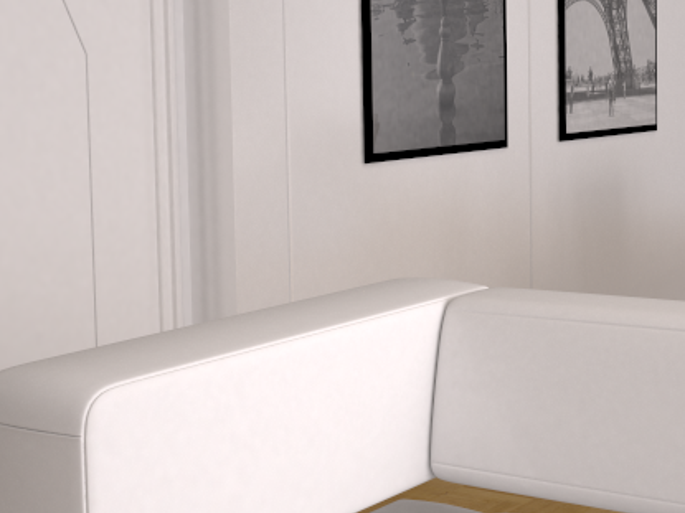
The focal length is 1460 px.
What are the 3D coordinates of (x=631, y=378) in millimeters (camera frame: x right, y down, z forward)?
(374, 160, 1883)

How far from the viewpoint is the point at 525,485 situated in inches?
78.0

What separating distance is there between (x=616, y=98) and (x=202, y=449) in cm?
404

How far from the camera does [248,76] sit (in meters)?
3.91

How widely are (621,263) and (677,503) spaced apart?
3.88 metres

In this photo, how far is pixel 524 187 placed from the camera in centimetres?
504

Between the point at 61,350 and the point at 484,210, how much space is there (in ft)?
5.45

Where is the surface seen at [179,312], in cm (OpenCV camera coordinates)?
(-42, 14, 395)

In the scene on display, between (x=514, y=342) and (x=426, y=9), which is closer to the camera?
(x=514, y=342)

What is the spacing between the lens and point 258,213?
398cm

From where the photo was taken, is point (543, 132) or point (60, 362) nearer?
point (60, 362)

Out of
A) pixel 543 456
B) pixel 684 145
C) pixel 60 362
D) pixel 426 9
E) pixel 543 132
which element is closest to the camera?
pixel 60 362

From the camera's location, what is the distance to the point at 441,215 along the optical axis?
15.3 ft

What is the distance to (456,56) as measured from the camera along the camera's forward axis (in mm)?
4634

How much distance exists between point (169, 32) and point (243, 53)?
0.64 feet

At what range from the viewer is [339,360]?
1908mm

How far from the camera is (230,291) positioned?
395cm

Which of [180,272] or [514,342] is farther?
[180,272]

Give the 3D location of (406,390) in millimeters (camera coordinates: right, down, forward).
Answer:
(90, 183, 2031)

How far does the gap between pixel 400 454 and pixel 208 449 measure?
0.38 metres

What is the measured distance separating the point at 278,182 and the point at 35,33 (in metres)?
0.79

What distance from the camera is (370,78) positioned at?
170 inches

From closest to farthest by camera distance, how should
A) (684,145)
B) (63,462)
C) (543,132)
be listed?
(63,462)
(543,132)
(684,145)
